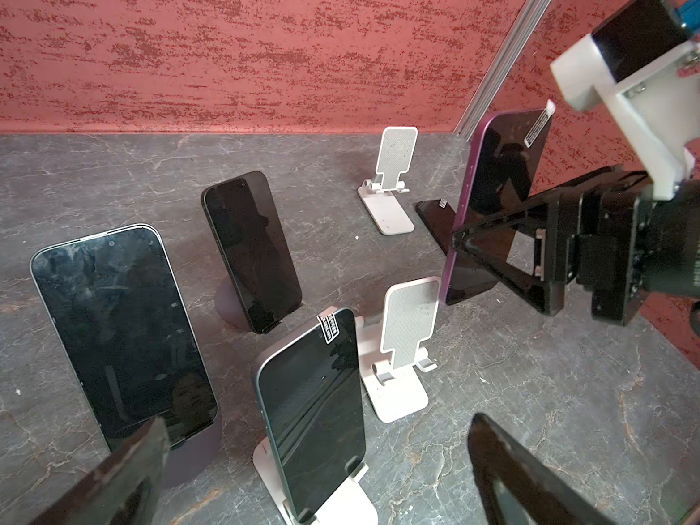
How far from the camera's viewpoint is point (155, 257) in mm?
191

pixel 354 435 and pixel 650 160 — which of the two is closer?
pixel 650 160

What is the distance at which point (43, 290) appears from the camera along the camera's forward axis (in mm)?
159

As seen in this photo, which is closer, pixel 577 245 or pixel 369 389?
pixel 577 245

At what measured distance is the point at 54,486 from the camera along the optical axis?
0.699 ft

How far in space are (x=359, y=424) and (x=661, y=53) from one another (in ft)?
0.85

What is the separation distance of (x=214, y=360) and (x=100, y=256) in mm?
167

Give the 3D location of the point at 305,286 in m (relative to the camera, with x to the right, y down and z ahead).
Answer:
(-0.062, 0.029, 0.399)

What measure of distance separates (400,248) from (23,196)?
528mm

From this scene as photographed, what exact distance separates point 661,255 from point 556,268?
0.144 feet

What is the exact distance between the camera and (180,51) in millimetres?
450

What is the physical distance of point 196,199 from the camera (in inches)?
16.95

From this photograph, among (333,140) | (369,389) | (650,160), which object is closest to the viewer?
(650,160)

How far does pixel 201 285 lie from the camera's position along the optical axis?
35.3 cm

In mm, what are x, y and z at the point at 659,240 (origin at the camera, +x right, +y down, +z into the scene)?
(151, -10, 166)

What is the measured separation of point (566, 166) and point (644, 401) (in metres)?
0.44

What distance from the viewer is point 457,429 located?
348mm

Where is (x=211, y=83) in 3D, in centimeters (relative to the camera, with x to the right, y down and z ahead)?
(-24.6, -29.5, 50.5)

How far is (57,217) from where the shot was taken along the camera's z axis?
344 mm

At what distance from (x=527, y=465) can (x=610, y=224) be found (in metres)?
0.13

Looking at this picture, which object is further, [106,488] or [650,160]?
[650,160]

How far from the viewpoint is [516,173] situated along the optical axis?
24.1 centimetres

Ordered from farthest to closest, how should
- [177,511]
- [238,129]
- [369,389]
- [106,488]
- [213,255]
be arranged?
[238,129] → [213,255] → [369,389] → [177,511] → [106,488]
